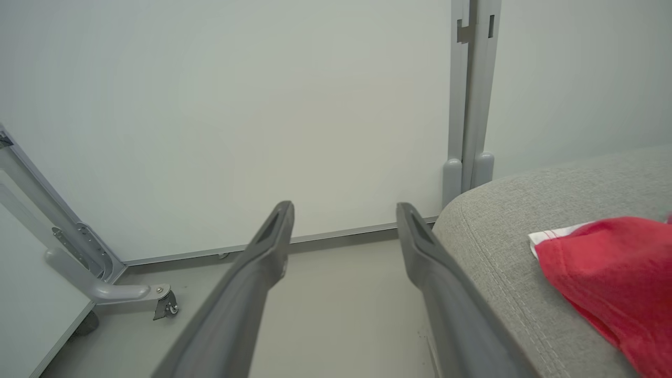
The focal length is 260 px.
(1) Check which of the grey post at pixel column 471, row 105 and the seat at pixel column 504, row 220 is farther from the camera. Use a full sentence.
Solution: Of the pair the grey post at pixel column 471, row 105 and the seat at pixel column 504, row 220, the one farther out is the grey post.
